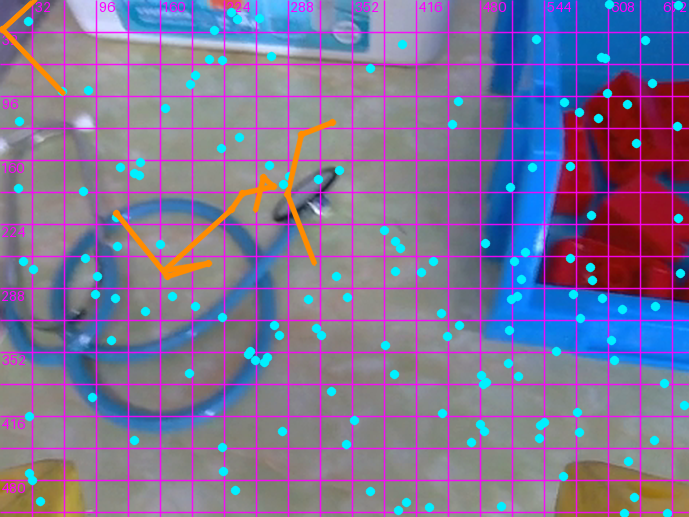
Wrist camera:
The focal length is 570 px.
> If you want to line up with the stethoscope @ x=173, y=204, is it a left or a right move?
That's left.
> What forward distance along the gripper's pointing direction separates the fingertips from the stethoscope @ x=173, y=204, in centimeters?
Looks like 25.0cm.
